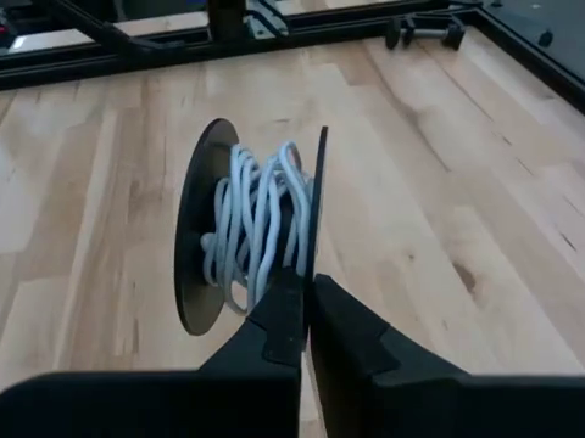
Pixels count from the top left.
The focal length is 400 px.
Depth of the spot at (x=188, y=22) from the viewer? approx. 25.6in
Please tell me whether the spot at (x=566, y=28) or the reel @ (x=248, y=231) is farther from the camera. the spot at (x=566, y=28)
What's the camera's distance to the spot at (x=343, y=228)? approx. 13.7in
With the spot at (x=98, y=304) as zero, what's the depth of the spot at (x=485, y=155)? approx. 4.2in
